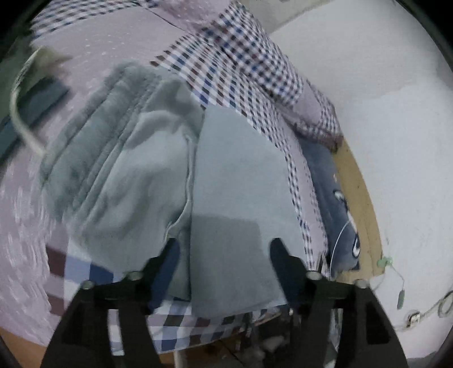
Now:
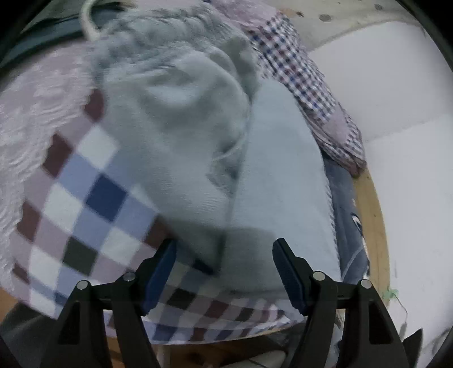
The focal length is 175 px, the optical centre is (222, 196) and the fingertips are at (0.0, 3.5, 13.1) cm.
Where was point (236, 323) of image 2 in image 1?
[224, 326]
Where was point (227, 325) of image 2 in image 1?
[216, 329]
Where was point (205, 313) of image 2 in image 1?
[195, 325]
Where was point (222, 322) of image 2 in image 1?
[211, 328]
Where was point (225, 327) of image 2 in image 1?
[215, 330]
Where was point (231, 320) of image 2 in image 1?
[218, 325]
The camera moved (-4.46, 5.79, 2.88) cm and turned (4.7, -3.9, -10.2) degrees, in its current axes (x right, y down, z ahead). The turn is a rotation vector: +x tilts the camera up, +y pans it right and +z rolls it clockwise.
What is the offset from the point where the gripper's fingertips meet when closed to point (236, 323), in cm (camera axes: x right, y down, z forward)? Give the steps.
In image 1: (224, 326)
Lens distortion: too large to triangulate
Estimated depth ≈ 16.3 cm
Right of the camera ≈ 1.6 cm
Down from the camera ≈ 14.7 cm
Offset = (right, down, depth) - fingertips = (1.6, 14.7, 16.3) - (0.0, 3.5, 13.1) = (1.6, 11.2, 3.2) cm
If I closed now, would that point be between the fingertips? no
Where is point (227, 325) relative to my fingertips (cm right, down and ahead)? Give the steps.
In image 1: (216, 329)
Lens distortion: too large to triangulate
Estimated depth ≈ 15.6 cm
Right of the camera ≈ 0.5 cm
Down from the camera ≈ 14.3 cm
Offset = (right, down, depth) - fingertips = (0.5, 14.3, 15.6) - (0.0, 3.5, 13.1) = (0.5, 10.8, 2.5) cm
If I closed now, would that point be between the fingertips? no
